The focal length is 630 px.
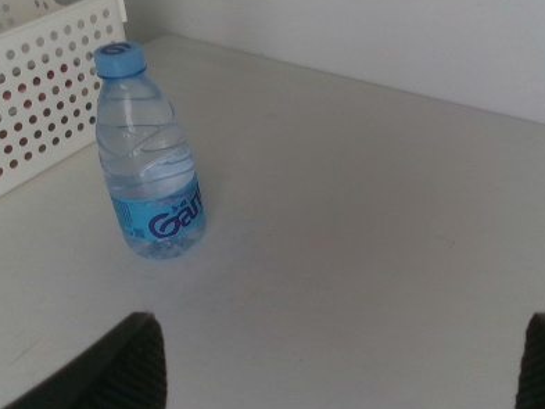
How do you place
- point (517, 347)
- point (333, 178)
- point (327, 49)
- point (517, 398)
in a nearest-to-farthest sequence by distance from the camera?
point (517, 398) < point (517, 347) < point (333, 178) < point (327, 49)

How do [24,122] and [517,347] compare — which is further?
[24,122]

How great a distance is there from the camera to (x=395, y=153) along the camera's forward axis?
1.962 feet

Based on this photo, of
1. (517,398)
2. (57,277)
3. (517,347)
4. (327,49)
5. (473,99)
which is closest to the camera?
(517,398)

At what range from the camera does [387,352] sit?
0.395 m

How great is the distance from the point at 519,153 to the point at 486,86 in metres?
0.080

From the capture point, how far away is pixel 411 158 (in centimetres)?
58.5

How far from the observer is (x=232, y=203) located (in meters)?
0.553

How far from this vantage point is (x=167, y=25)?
0.856 metres

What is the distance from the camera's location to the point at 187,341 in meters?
0.420

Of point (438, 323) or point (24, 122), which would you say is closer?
point (438, 323)

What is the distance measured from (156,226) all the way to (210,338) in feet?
0.319

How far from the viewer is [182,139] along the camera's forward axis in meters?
0.465

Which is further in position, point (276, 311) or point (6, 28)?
point (6, 28)

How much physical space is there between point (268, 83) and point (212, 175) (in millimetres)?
204

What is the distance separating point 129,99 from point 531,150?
0.373 metres

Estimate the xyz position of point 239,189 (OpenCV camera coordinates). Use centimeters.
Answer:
(-3.0, -1.4, 57.0)

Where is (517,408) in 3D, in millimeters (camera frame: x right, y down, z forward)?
(46, 38, 117)

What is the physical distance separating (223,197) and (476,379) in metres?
0.274

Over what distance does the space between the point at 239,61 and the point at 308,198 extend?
0.331 meters

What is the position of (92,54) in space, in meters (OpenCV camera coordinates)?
(-0.174, -0.145, 0.614)

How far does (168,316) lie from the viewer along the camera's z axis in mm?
441

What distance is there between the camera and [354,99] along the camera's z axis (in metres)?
0.707
